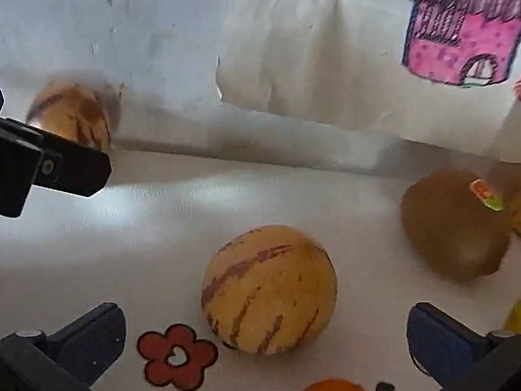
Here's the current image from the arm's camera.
Please provide the camera-relative position of the large brown kiwi as an (x, y, z) triple in inches, using the convention x right, y up, z backward.
(3.9, -0.8, -8.5)
